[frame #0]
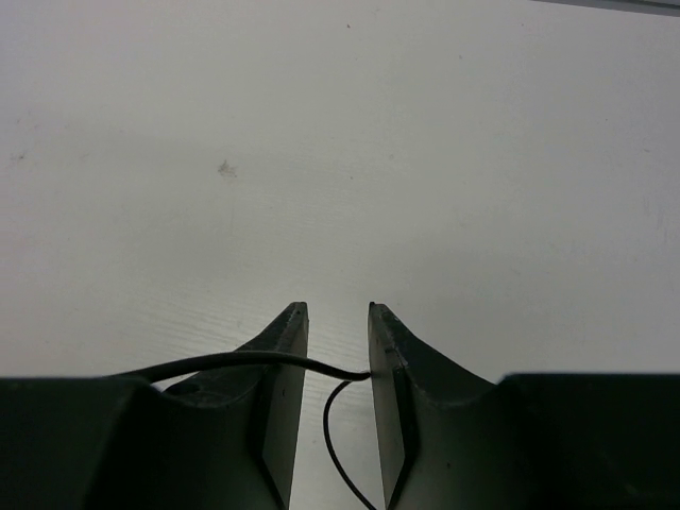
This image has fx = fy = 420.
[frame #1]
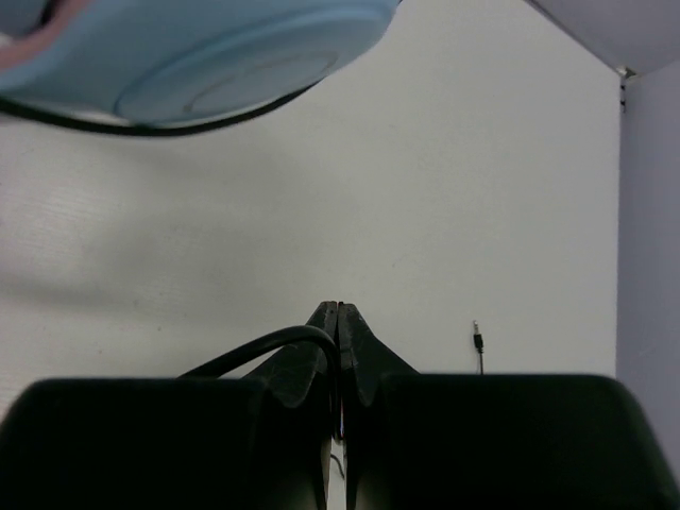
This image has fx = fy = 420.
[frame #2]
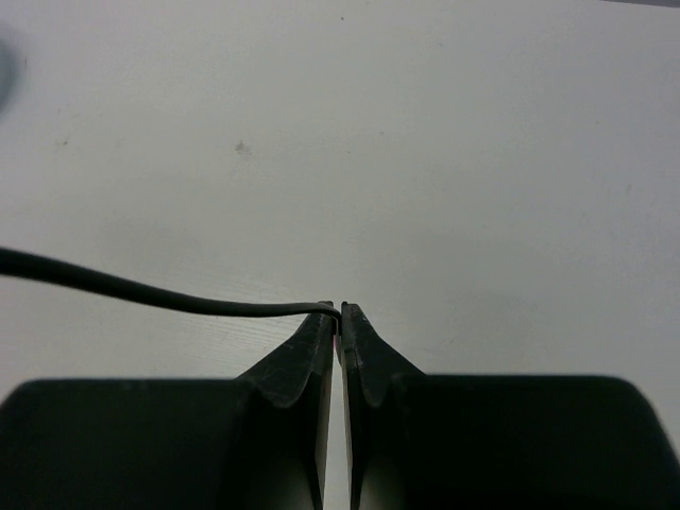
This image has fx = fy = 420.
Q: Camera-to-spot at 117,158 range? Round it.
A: 43 cm, roughly.
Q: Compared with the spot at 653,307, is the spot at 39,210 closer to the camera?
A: nope
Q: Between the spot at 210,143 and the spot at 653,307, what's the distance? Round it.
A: Straight line: 43 cm.
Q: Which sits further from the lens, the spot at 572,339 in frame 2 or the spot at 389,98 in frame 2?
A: My answer is the spot at 389,98 in frame 2.
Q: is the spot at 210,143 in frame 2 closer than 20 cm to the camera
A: nope
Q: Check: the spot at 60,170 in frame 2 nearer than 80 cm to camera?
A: yep
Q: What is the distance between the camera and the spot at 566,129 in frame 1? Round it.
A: The spot at 566,129 in frame 1 sits about 58 cm away.
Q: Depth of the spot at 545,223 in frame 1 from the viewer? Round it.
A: Roughly 53 cm.
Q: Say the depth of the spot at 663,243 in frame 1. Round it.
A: It's roughly 62 cm from the lens.
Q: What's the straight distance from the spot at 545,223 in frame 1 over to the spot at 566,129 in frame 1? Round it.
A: Estimated: 15 cm.
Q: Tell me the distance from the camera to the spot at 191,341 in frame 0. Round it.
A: 30 cm from the camera.
